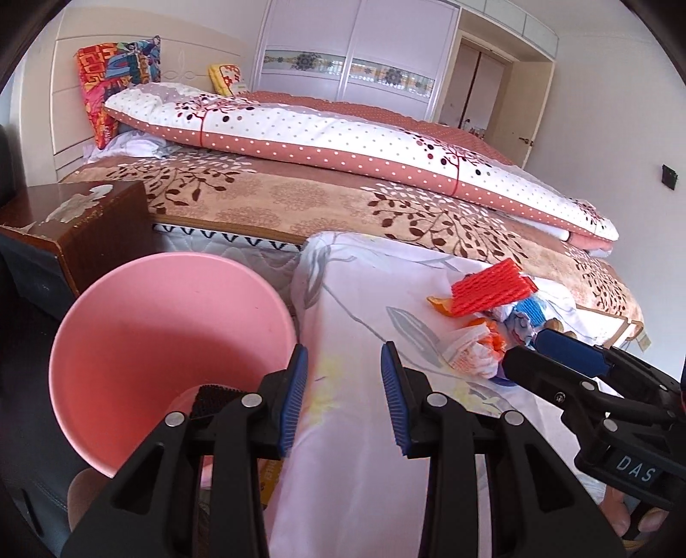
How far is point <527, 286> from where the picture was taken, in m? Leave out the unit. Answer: 0.227
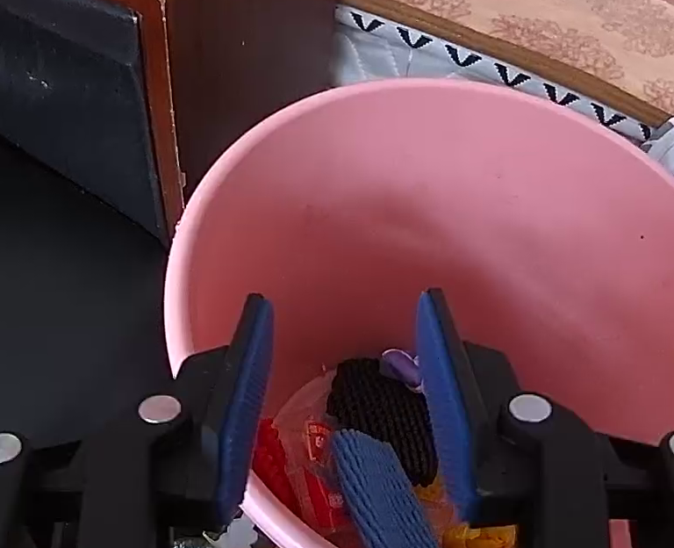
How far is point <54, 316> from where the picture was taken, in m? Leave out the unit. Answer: 0.315
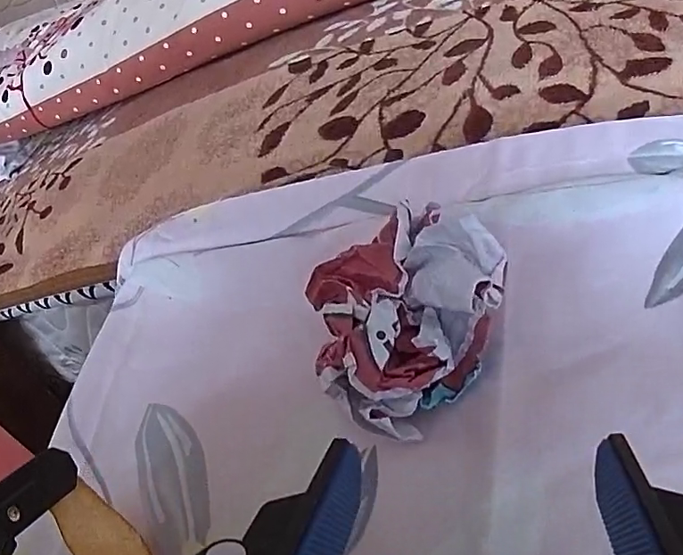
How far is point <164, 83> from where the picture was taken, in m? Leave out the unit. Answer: 0.565
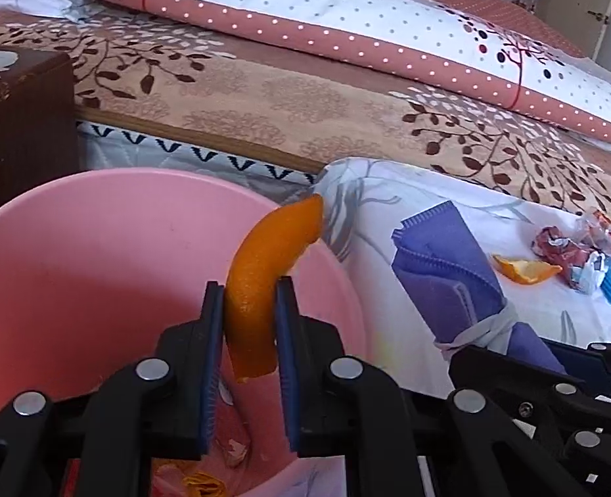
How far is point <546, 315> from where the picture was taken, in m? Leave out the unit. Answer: 0.297
